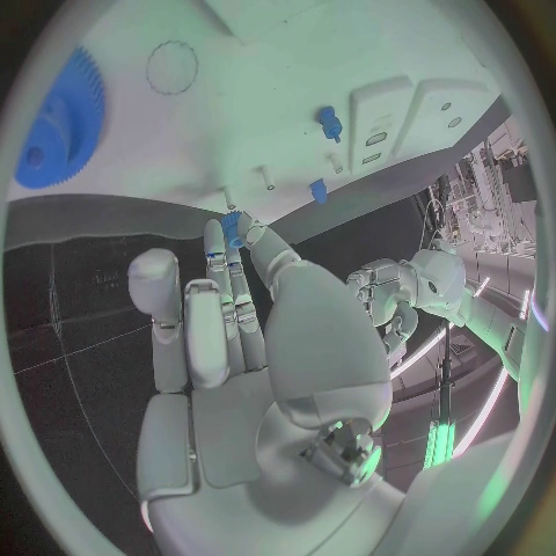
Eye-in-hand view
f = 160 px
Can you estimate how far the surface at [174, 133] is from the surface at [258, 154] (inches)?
approx. 2.8 inches
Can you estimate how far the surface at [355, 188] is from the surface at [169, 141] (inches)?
approx. 11.9 inches
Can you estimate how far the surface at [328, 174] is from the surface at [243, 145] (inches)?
approx. 5.1 inches
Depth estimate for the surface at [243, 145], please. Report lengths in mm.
approx. 101 millimeters
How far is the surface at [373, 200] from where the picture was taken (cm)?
approx. 39.3 centimeters
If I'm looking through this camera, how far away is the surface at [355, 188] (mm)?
approx. 261 millimeters
